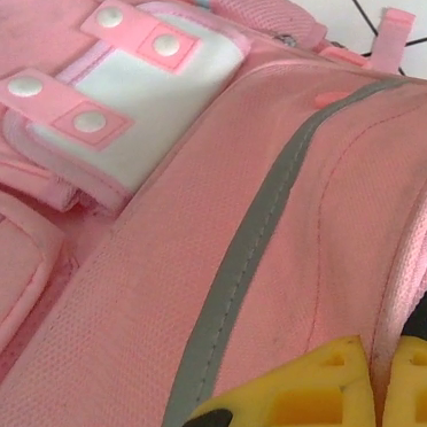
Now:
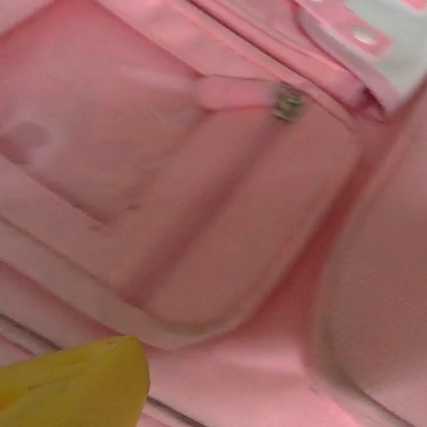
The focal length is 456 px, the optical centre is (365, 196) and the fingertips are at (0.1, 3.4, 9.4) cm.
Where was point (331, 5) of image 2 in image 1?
[52, 95]
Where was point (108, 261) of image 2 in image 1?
out of view
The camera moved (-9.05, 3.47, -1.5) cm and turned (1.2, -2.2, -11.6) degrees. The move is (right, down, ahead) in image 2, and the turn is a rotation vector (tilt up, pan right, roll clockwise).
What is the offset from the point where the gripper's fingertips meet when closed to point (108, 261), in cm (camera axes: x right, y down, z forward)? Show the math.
Match in image 1: out of view, so can't triangulate
Depth by eye ≈ 15.3 cm
Right of the camera = (x − centre x) × depth / focal length = (108 − 365) × 15.3 / 456 = -8.6 cm
Down from the camera = (y − centre y) × depth / focal length = (261 − 196) × 15.3 / 456 = 2.2 cm
From the fingertips = (right, down, depth) − fingertips = (-8.6, 2.2, 15.3) − (0.1, 3.4, 9.4) = (-8.7, -1.2, 5.9) cm
If I closed now, would that point be between the fingertips? no
